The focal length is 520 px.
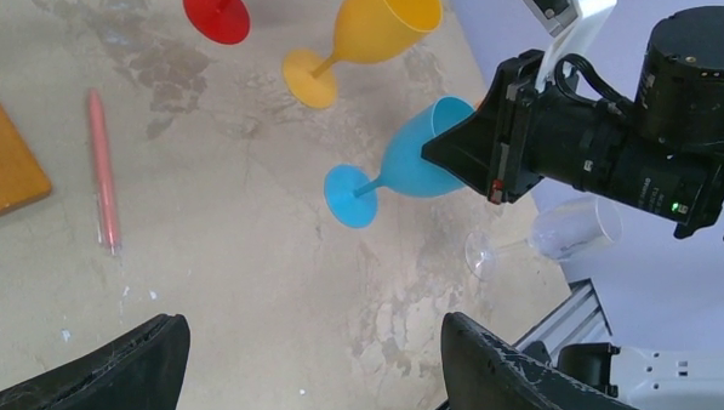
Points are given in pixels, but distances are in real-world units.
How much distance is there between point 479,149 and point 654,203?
128mm

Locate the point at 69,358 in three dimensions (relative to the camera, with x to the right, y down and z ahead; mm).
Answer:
(-214, 112, 363)

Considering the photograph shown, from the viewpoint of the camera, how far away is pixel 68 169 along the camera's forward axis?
40.5 cm

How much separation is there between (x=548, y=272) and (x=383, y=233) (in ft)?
1.13

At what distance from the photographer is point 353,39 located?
19.97 inches

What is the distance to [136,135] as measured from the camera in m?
0.45

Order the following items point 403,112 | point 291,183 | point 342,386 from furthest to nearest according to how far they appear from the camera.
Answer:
1. point 403,112
2. point 291,183
3. point 342,386

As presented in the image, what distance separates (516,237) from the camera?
2.573ft

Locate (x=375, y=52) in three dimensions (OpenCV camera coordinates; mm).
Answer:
(12, -147, 516)

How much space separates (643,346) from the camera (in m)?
0.84

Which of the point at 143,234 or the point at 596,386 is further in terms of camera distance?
the point at 596,386

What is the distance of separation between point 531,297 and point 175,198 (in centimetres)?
53.6

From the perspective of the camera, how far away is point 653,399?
509 millimetres

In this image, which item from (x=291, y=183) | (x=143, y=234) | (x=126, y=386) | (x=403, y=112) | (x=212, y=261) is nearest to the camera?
(x=126, y=386)

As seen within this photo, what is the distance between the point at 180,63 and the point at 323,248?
23.0 centimetres

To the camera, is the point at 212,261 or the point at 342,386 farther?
the point at 342,386

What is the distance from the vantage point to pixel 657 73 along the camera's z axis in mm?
274

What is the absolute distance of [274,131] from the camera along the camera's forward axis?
55.2 cm

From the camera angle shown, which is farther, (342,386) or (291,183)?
(291,183)

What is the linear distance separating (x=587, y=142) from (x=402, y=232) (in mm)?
317

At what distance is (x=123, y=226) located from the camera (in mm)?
419

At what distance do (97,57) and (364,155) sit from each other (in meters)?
0.30

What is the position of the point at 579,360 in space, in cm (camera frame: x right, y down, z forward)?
(23.7, 17.1, 56.9)
